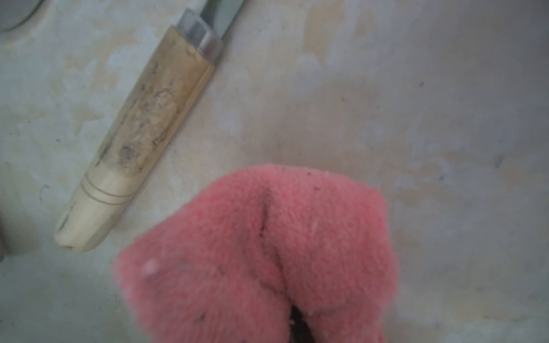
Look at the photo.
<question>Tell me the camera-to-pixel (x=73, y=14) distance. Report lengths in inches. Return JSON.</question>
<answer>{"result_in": 4}</answer>
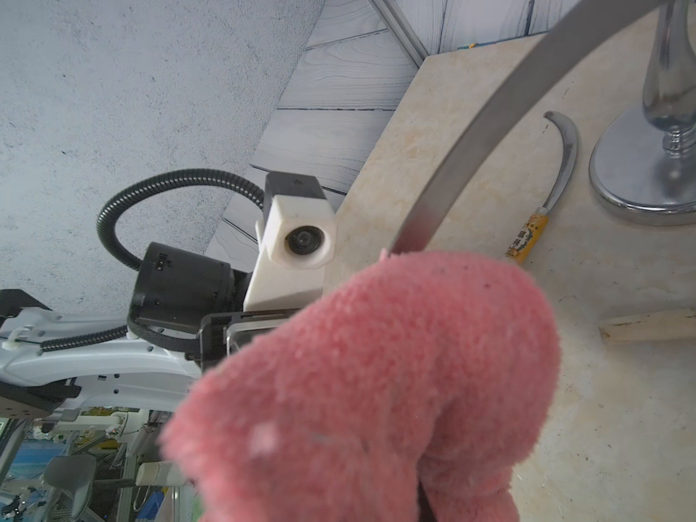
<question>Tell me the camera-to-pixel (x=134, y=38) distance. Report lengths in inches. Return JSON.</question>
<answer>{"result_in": 21}</answer>
